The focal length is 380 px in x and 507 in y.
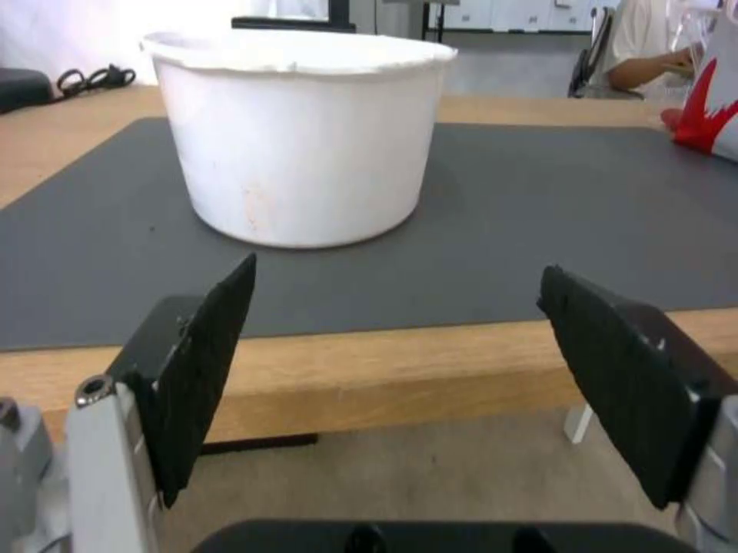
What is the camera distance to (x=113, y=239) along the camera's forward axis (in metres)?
0.257

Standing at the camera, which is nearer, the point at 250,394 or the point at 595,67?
the point at 250,394

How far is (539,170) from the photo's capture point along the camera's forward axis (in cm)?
42.0

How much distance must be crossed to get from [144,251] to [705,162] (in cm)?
63.8

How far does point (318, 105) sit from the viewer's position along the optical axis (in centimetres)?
21.8

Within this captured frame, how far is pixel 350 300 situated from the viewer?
220 millimetres

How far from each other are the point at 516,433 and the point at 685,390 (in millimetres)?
1260

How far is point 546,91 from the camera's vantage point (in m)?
2.998

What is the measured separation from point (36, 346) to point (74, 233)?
0.108 m

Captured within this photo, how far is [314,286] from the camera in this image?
23.0cm

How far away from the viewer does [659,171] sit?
1.452 feet

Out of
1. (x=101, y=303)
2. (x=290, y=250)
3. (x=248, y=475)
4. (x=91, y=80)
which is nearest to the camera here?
(x=101, y=303)

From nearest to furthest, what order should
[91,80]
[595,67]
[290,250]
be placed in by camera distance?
[290,250], [91,80], [595,67]

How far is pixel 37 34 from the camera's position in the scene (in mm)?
661

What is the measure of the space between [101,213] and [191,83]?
0.129 m

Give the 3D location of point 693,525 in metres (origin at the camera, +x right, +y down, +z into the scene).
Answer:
(0.066, 0.038, 0.075)

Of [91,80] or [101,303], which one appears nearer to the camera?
[101,303]

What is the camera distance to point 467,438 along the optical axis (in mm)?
1182

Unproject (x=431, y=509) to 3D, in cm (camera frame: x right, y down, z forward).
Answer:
(17.4, 47.5, 100.7)

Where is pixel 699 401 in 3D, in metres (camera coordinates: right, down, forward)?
(0.065, 0.019, 0.073)

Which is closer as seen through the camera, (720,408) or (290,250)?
(720,408)

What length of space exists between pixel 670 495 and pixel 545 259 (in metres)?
0.204

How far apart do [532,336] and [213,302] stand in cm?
16.9
